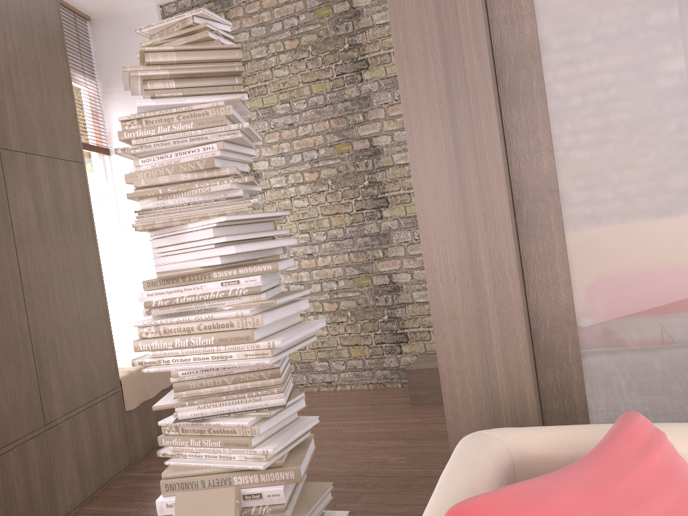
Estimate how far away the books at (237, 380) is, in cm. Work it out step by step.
Opposite edges: (175, 395), (288, 369)
Real size ≈ 45.3 cm
Size in pixels = √((288 - 175)² + (395 - 369)²) = 116 px
Focal length ≈ 600 px
Distance from the camera = focal length × real size / size in pixels = 600 × 45.3 / 116 = 234.3 cm
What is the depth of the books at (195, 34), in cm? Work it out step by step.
Opposite edges: (141, 43), (233, 39)
Real size ≈ 35.9 cm
Size in pixels = √((233 - 141)² + (43 - 39)²) = 92 px
Distance from the camera = focal length × real size / size in pixels = 600 × 35.9 / 92 = 234.1 cm
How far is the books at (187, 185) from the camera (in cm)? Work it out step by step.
Opposite edges: (133, 192), (242, 177)
Real size ≈ 43.0 cm
Size in pixels = √((242 - 133)² + (192 - 177)²) = 110 px
Distance from the camera = focal length × real size / size in pixels = 600 × 43.0 / 110 = 234.5 cm
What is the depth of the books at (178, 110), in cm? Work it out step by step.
Opposite edges: (118, 118), (226, 102)
Real size ≈ 42.5 cm
Size in pixels = √((226 - 118)² + (118 - 102)²) = 109 px
Distance from the camera = focal length × real size / size in pixels = 600 × 42.5 / 109 = 233.9 cm
